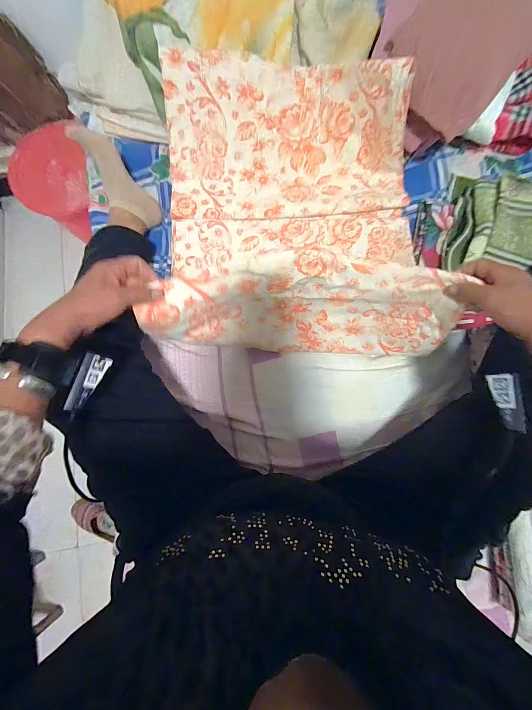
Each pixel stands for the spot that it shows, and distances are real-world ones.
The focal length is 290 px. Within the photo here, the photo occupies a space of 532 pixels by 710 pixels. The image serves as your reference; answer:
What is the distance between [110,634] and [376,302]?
1.464ft

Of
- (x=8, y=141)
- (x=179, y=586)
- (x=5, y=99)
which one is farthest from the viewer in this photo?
(x=8, y=141)

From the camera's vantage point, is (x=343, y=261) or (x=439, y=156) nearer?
(x=343, y=261)

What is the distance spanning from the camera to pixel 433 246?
57.4 cm

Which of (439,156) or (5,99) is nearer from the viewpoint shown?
(439,156)

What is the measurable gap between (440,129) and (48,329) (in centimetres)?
68.1

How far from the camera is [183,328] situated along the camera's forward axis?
1.381ft

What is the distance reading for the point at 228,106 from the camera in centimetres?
55.1

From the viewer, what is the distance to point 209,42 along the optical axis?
53.3 centimetres

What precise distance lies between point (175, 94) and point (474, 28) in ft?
1.657

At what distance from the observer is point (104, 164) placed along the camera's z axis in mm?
572

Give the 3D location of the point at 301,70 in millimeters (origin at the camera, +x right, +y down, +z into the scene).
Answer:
(69, -555, 562)

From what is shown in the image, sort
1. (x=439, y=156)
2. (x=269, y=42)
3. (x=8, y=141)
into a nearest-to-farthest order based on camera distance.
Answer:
(x=269, y=42)
(x=439, y=156)
(x=8, y=141)

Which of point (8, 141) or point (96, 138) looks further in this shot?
point (8, 141)

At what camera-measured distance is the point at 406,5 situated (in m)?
0.500

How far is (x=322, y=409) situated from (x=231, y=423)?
0.175 m

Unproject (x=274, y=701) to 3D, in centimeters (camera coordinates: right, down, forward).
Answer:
(0.4, 18.1, 15.1)

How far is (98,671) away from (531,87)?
103.8cm

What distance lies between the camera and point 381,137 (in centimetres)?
55.8

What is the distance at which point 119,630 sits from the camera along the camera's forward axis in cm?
16.2

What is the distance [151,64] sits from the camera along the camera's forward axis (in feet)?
1.771

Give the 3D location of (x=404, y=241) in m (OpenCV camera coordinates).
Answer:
(0.279, -0.228, 0.579)

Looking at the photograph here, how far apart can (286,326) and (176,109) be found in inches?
18.94
